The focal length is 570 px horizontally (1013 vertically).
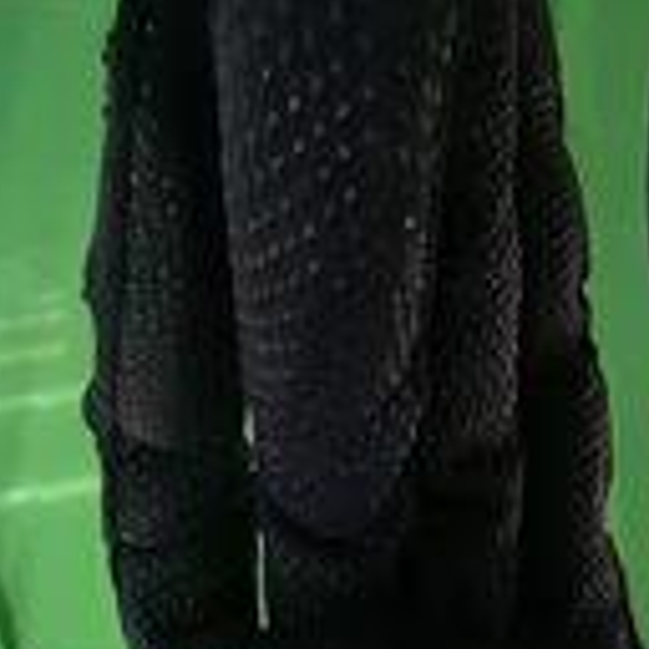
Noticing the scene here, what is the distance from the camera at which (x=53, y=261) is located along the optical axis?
1177 mm

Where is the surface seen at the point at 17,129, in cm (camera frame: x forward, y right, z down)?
(113.8, -58.3, -21.1)

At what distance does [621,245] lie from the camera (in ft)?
3.852

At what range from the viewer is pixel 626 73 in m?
1.151

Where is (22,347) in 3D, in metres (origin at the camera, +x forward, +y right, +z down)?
(1.182, -0.594, 0.025)

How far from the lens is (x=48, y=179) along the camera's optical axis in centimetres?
115.7

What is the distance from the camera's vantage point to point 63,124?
1149mm

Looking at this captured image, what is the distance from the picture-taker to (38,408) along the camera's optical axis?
47.22 inches

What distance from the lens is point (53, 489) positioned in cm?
122.5

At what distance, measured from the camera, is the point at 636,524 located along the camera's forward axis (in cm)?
117.6

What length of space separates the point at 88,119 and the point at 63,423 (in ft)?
1.155

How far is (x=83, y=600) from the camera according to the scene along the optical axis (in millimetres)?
1272

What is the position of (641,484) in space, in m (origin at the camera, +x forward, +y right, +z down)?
(1.180, 0.682, 0.194)
